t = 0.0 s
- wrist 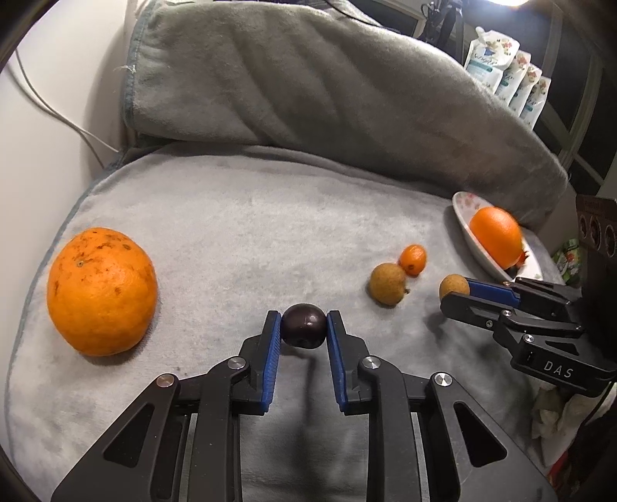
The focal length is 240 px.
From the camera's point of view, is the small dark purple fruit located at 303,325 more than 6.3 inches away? no
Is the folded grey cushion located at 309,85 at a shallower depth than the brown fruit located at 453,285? no
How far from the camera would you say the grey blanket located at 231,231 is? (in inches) 6.9 inches
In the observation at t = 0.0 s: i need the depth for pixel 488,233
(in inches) 7.8 inches
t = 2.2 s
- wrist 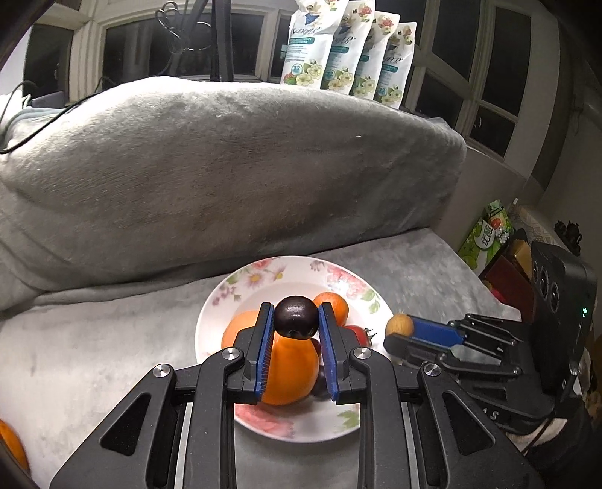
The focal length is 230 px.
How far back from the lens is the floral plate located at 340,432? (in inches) 4.8 inches
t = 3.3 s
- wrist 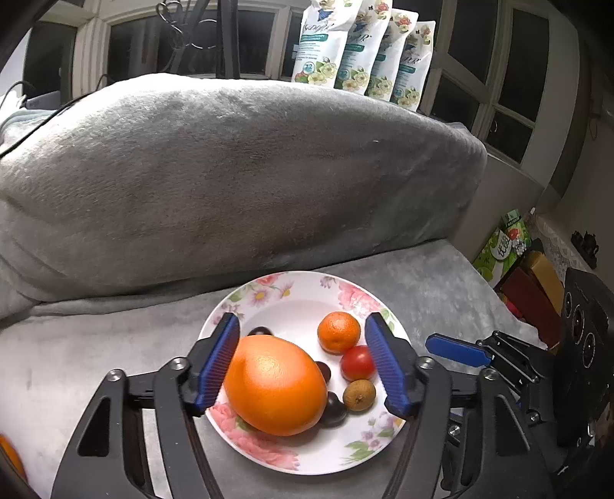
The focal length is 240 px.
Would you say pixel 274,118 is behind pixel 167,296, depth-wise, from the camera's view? no
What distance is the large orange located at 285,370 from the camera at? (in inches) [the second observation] 5.1 inches
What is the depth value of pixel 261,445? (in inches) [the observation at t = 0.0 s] 3.4 inches
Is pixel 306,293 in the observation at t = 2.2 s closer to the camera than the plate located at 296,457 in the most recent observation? no
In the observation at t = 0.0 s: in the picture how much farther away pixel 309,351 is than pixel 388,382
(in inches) 2.5 inches
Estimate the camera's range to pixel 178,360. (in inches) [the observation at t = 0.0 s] 4.2 inches
